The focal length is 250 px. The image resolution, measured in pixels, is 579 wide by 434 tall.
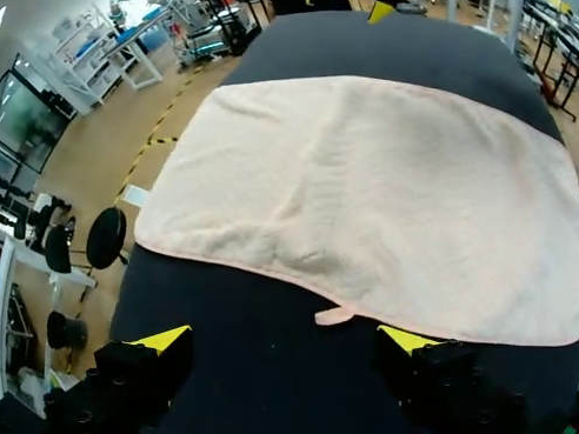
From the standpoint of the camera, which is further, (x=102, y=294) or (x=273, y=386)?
(x=102, y=294)

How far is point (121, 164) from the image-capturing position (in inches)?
67.25

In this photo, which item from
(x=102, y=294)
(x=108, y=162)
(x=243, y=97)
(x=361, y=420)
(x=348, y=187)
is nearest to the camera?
(x=361, y=420)

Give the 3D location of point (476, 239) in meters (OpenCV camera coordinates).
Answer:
(0.201, 0.019, 0.213)

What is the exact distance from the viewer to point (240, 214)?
11.29 inches

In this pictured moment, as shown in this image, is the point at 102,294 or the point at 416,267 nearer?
the point at 416,267

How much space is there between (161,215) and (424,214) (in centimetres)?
33.4

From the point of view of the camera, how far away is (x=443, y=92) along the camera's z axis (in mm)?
301

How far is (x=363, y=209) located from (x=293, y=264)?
92 mm

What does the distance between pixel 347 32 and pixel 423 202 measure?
445 millimetres

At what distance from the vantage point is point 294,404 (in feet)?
0.626

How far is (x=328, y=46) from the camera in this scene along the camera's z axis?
1.375ft

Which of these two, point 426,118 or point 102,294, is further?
point 102,294

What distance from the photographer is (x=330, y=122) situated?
31.4 centimetres

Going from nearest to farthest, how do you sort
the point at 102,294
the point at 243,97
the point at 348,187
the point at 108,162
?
the point at 348,187, the point at 243,97, the point at 102,294, the point at 108,162

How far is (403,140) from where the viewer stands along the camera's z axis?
0.925 ft

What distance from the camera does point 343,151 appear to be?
0.291 metres

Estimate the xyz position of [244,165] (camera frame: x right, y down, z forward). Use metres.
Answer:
(-0.059, -0.068, 0.319)

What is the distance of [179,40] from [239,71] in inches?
126.49

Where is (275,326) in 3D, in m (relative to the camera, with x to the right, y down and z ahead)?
(-0.013, 0.108, 0.229)

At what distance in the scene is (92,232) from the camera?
0.940 meters

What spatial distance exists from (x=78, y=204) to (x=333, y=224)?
2521 millimetres

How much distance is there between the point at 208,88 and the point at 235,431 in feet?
7.042
